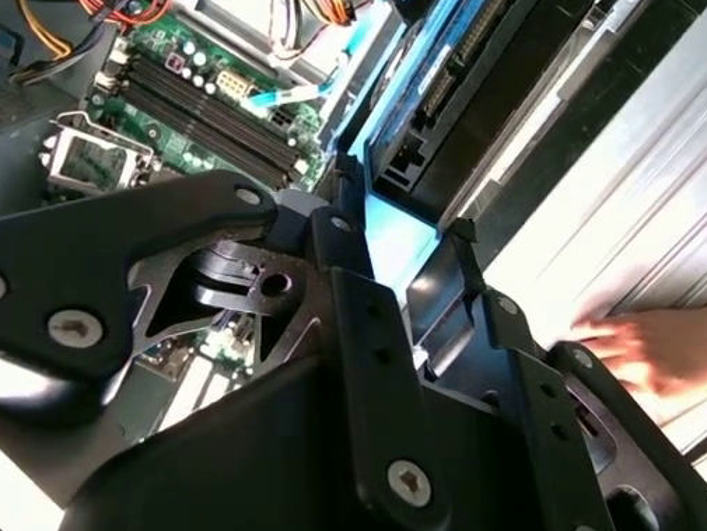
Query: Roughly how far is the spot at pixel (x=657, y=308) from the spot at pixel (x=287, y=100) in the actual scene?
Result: 35.1 centimeters
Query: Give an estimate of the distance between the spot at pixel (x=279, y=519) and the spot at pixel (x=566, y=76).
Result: 22.1 centimeters
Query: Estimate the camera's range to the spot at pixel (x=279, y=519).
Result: 6.1 centimeters
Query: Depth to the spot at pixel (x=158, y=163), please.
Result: 41.7 centimeters
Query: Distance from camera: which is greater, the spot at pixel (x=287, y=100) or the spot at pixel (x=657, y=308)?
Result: the spot at pixel (x=657, y=308)
